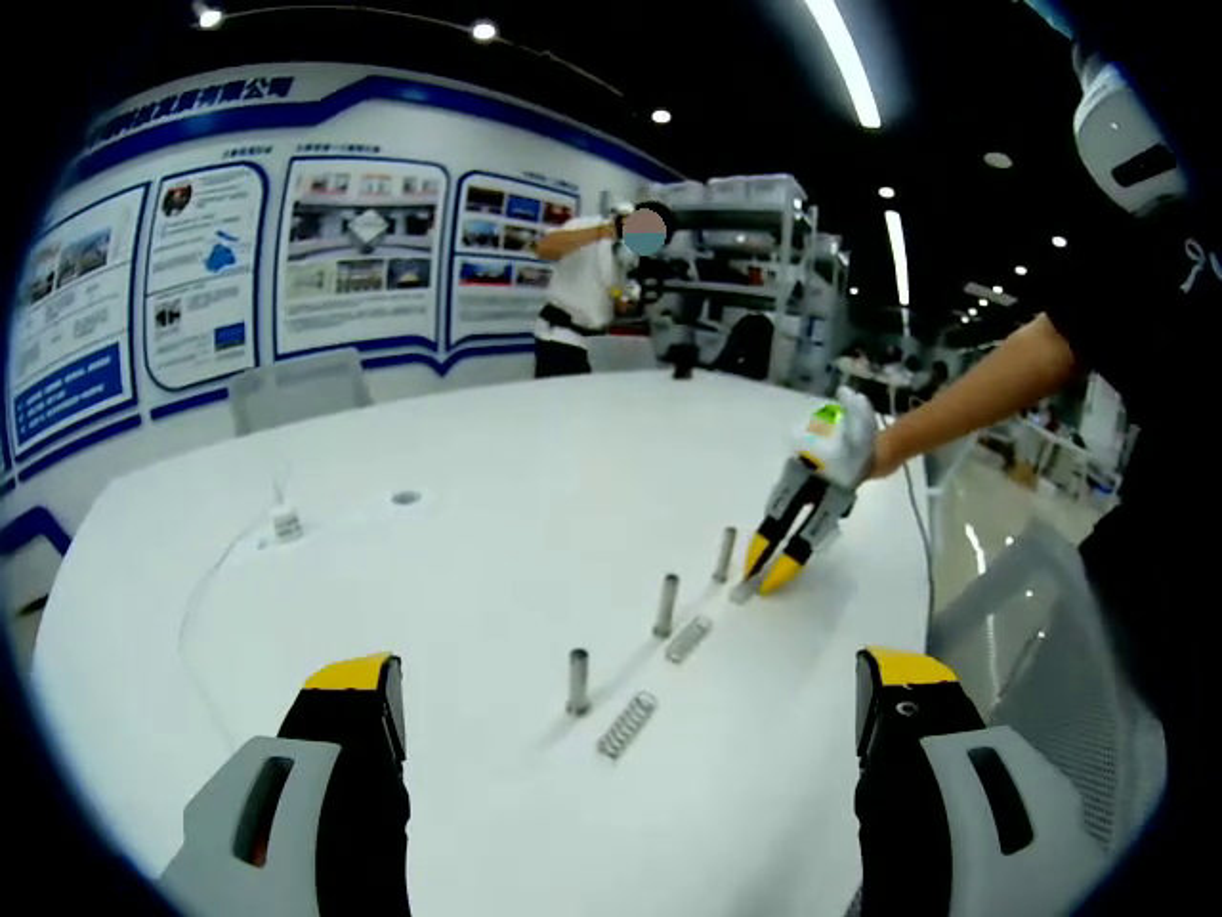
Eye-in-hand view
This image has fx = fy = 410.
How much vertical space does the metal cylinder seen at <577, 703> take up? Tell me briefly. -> The metal cylinder seen at <577, 703> rises 2.2 inches from the tabletop.
